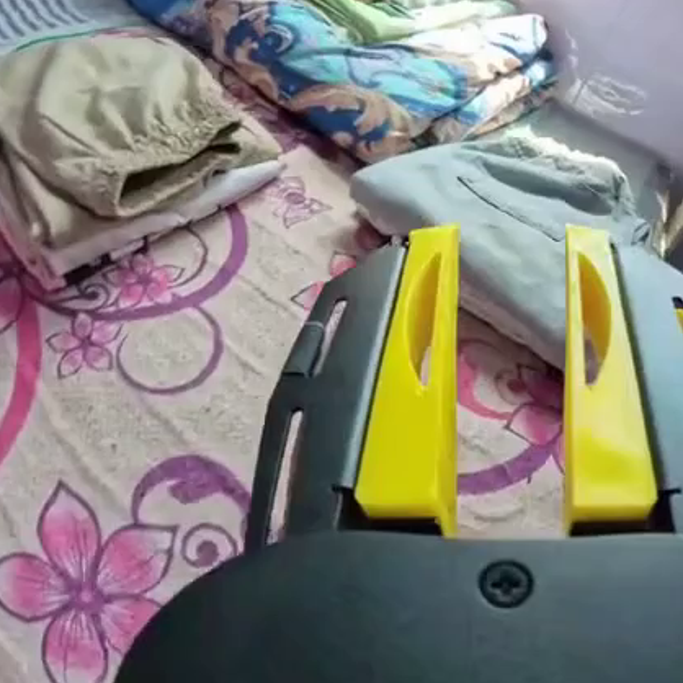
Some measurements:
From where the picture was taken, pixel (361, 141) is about 0.73 m away.
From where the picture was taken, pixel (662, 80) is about 0.88 m away.
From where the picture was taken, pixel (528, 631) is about 0.05 m away.
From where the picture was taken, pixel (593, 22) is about 0.90 m away.
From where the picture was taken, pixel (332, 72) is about 0.72 m away.
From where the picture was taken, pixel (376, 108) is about 0.70 m away.
